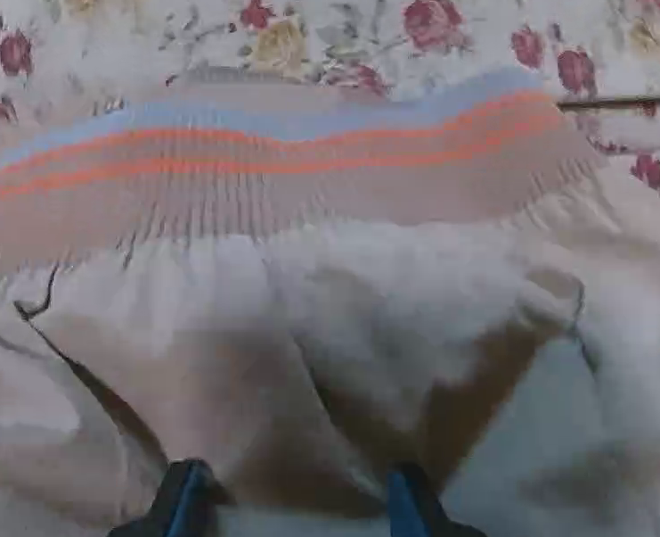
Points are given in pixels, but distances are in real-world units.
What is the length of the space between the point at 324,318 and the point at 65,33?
0.654 ft

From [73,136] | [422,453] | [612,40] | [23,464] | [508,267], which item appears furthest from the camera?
[612,40]

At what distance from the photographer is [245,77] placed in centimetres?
21.2

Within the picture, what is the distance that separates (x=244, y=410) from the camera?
11.0 centimetres

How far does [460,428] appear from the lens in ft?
0.382

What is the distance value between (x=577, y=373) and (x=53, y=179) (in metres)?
0.154

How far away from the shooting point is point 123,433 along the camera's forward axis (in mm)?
103

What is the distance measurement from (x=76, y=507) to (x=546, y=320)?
0.377ft

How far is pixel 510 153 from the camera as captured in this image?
166mm

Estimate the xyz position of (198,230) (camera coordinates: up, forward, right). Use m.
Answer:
(0.010, 0.139, -0.034)

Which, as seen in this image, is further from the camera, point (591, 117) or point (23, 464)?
point (591, 117)

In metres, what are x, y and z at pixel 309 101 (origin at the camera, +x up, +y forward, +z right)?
(0.060, 0.191, -0.007)

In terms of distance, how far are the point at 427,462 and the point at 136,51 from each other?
0.208 m

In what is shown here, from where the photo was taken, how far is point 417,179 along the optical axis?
162 mm

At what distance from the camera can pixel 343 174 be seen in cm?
16.1

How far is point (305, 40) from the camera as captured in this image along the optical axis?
0.219 meters

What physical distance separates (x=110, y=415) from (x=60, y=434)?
12mm

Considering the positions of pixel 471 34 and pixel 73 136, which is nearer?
pixel 73 136

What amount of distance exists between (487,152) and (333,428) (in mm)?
102

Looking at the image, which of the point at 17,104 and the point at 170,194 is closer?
the point at 170,194

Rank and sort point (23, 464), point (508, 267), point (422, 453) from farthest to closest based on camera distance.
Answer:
point (508, 267) > point (422, 453) > point (23, 464)

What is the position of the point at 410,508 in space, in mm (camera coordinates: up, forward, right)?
(-44, 94, 15)

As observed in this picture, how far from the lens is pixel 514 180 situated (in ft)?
0.526
